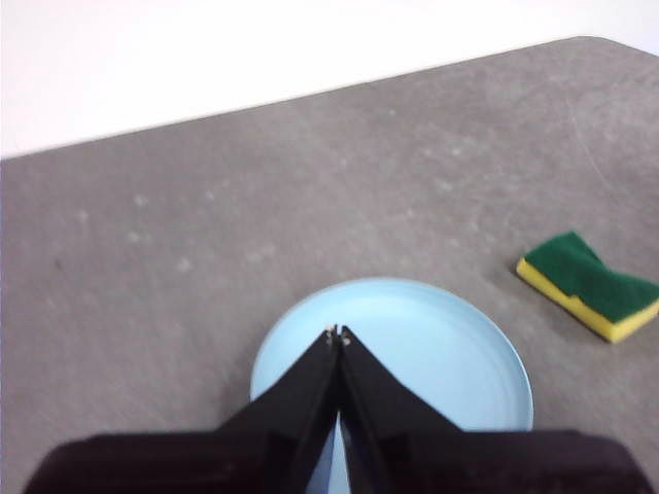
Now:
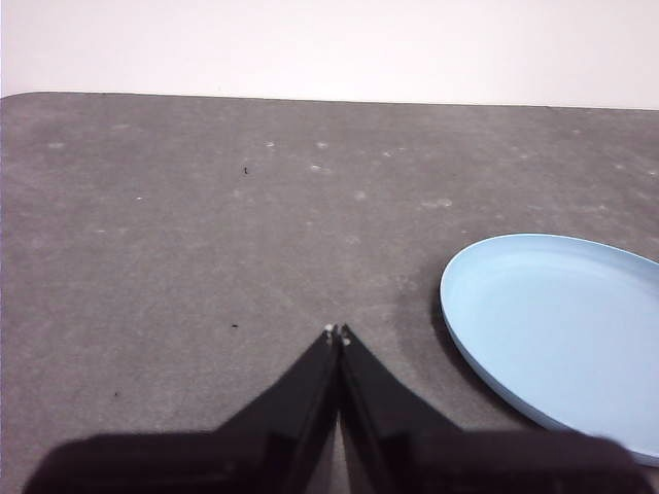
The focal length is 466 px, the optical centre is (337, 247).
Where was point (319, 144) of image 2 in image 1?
[138, 200]
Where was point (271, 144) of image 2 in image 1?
[84, 215]
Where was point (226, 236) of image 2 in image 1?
[43, 369]
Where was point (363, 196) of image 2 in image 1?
[188, 264]
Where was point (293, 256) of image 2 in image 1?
[118, 374]
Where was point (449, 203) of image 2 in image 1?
[273, 249]
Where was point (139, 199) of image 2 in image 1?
out of view
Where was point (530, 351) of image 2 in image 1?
hidden
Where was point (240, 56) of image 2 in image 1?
[27, 107]
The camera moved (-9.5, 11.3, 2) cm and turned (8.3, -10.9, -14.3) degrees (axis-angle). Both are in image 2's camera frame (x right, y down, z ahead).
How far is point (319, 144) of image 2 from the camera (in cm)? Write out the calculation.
In image 1: (138, 200)
Lens distortion: small
Without the rotation = (138, 200) rotated by (-8.3, 10.9, 14.3) degrees = (245, 234)
Disparity in y = 234 - 144 = 90 px
Pixels from centre = 234 - 247 = -13 px
Depth = (focal length × move down - pixels from centre × move ahead) / disparity = (466 × 11.3 - (-13) × 2) / 90 = (5265.8 - (-26)) / 90 = 5291.8 / 90 = 58.8 cm
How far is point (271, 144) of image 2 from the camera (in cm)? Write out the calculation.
In image 1: (84, 215)
Lens distortion: small
Without the rotation = (84, 215) rotated by (-8.3, 10.9, 14.3) degrees = (196, 236)
Disparity in y = 236 - 144 = 92 px
Pixels from centre = 236 - 247 = -11 px
Depth = (focal length × move down - pixels from centre × move ahead) / disparity = (466 × 11.3 - (-11) × 2) / 92 = (5265.8 - (-22)) / 92 = 5287.8 / 92 = 57.5 cm
